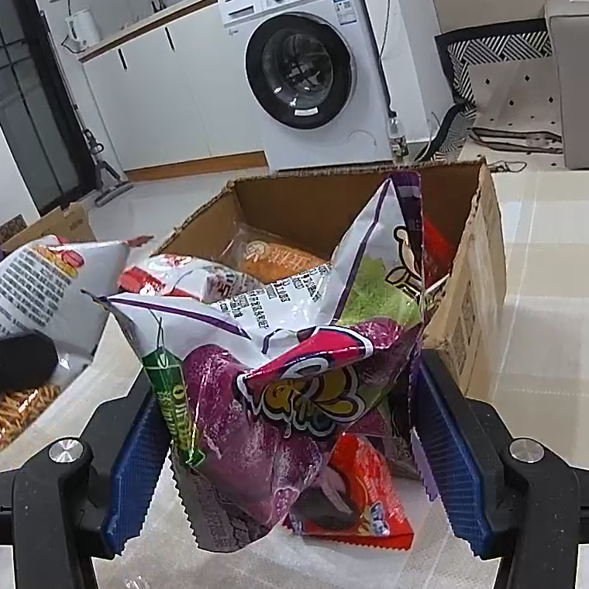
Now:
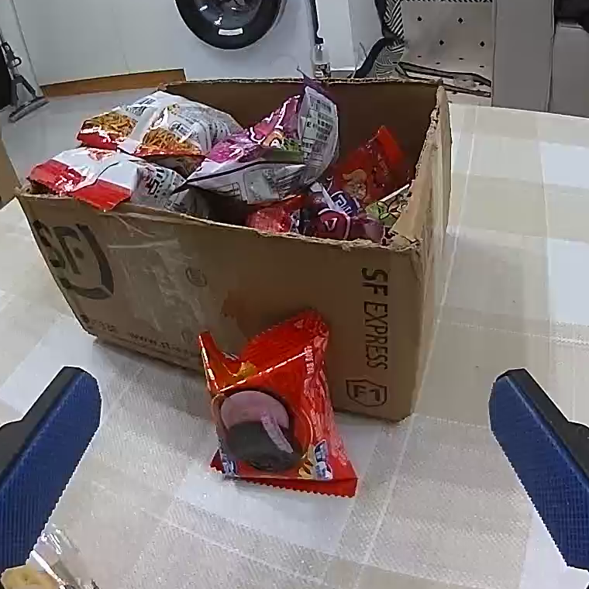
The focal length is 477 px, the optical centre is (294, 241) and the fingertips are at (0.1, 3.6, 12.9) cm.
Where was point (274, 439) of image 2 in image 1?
[333, 502]
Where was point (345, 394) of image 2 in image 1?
[401, 461]
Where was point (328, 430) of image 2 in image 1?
[385, 492]
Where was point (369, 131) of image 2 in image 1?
[411, 223]
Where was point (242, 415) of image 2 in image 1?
[304, 482]
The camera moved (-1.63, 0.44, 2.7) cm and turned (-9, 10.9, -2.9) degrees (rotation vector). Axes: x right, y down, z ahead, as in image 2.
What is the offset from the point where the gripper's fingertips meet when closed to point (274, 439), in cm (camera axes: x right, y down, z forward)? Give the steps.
Same point in image 1: (333, 502)
Lens distortion: too large to triangulate
Depth ≈ 17.8 cm
Right of the camera ≈ -0.8 cm
Down from the camera ≈ 7.9 cm
From the fingertips = (right, down, depth) - fingertips = (-0.8, 7.9, 17.8) - (0.1, 3.6, 12.9) = (-0.9, 4.3, 4.9) cm
Would closing now pinch that exact spot? no
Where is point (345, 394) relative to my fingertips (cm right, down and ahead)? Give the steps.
Same point in image 1: (401, 461)
Lens distortion: too large to triangulate
Depth ≈ 20.4 cm
Right of the camera ≈ 2.3 cm
Down from the camera ≈ 6.8 cm
From the fingertips = (right, down, depth) - fingertips = (2.3, 6.8, 20.4) - (0.1, 3.6, 12.9) = (2.2, 3.2, 7.5) cm
Would closing now pinch that exact spot? no
